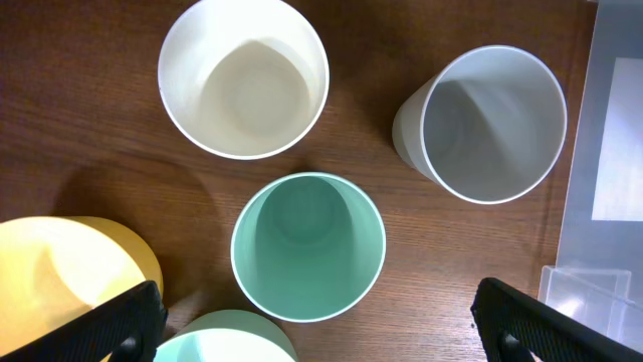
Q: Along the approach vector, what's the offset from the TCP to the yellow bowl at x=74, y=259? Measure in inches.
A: 4.5 inches
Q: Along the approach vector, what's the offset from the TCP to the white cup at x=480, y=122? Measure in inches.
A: 5.9 inches
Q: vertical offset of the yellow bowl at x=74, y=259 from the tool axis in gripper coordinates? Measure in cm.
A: down: 8.3 centimetres
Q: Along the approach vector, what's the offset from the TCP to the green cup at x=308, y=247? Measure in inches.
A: 4.9 inches
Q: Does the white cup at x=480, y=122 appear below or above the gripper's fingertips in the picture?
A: above
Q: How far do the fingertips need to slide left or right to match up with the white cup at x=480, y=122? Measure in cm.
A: right: 11.0 centimetres
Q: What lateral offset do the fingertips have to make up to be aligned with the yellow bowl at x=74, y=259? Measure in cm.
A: left: 18.0 centimetres
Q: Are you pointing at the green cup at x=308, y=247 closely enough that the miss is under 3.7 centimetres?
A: no
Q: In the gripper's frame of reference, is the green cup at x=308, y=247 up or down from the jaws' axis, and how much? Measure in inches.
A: down: 3.1 inches
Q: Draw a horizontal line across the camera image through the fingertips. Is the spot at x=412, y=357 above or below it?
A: below
